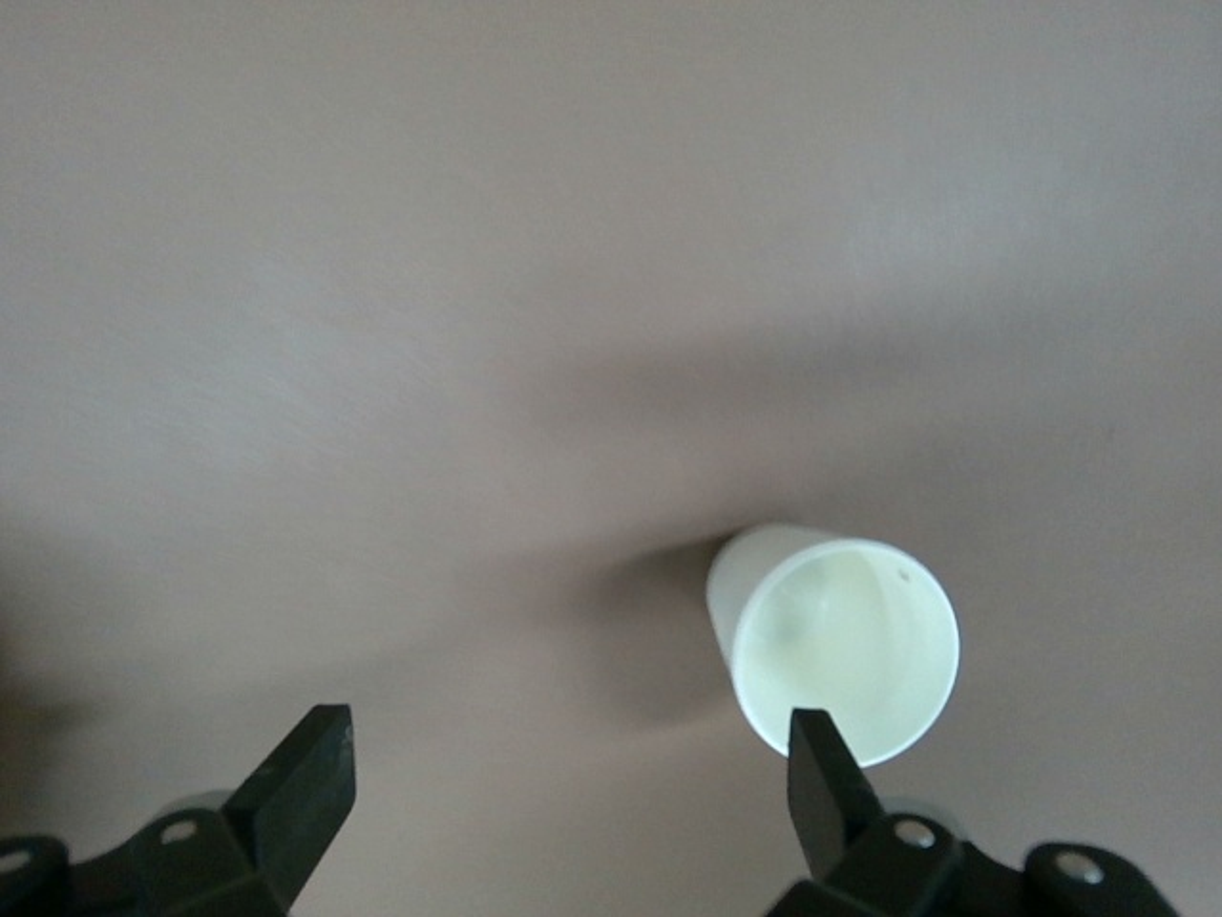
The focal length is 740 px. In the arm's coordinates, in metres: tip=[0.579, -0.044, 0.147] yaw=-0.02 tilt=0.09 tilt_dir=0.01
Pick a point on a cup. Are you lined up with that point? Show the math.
Cup: at (888, 660)
Where the gripper would land: (559, 585)
Gap right in the picture ≈ 0.115 m
Gap up in the picture ≈ -0.018 m
Picture right, in the arm's axes = (cos(yaw), sin(yaw)) = (cos(-0.02), sin(-0.02)) = (1.000, -0.020)
Picture up, in the arm's axes = (-sin(yaw), cos(yaw)) = (0.020, 1.000)
Move = gap right * picture right + gap up * picture up = 0.115 * (1.000, -0.020) + (-0.018) * (0.020, 1.000) = (0.115, -0.020) m
Target = tip + move = (0.579, -0.044) + (0.115, -0.020) = (0.694, -0.064) m
Length of the move = sqrt(0.115^2 + (-0.020)^2) = 0.117 m
Lined up (within 0.02 m)? 0.117 >= 0.02, so no
